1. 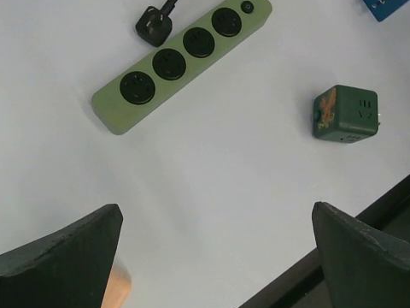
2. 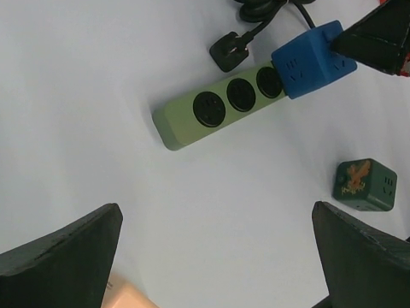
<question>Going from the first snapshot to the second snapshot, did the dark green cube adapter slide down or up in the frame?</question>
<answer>down</answer>
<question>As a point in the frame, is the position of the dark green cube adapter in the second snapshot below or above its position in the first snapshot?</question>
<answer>below</answer>
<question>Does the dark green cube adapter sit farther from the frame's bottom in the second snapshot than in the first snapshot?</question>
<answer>no</answer>
